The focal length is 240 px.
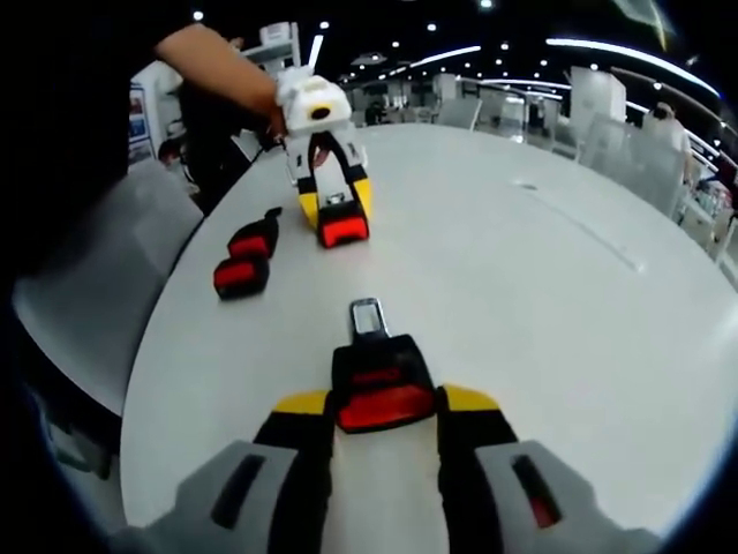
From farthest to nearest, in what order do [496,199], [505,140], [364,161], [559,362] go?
[505,140]
[496,199]
[364,161]
[559,362]

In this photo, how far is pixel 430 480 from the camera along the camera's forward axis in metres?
0.09

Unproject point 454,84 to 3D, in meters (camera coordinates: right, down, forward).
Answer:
(1.855, -4.705, 4.151)

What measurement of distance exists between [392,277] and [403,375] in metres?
0.11

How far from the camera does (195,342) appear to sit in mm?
168

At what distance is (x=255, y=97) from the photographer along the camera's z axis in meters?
0.23

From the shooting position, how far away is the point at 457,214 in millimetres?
289

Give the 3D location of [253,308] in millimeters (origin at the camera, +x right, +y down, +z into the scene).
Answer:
(-109, 23, 194)

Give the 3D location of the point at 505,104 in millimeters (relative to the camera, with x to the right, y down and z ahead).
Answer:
(2902, -4018, 3816)

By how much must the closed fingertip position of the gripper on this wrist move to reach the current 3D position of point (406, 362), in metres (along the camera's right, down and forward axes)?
(0.011, -0.022, -0.010)

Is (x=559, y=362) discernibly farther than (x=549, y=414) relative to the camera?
Yes

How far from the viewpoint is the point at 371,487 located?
9.0cm

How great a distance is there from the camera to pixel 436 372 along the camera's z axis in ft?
0.45

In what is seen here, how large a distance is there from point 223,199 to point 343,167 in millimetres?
426

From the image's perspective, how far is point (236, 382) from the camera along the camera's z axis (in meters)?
0.14

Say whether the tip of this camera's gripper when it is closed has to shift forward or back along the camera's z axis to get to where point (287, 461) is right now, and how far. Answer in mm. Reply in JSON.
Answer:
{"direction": "back", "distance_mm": 73}

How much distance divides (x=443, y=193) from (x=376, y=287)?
0.739 feet

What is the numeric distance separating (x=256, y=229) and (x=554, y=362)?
0.31 m

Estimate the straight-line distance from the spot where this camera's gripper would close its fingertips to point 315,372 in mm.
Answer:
48

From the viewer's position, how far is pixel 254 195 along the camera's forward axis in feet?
1.52

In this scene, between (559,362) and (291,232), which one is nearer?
(559,362)

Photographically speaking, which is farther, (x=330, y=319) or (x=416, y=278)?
(x=416, y=278)

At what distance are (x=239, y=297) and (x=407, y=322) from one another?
0.521 feet

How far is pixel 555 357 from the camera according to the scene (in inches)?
5.10

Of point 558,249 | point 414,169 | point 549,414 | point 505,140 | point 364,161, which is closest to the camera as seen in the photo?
point 549,414

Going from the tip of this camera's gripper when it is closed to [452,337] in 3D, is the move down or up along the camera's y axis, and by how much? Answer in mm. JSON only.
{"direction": "up", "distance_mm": 25}

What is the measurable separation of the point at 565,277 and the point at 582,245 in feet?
0.31
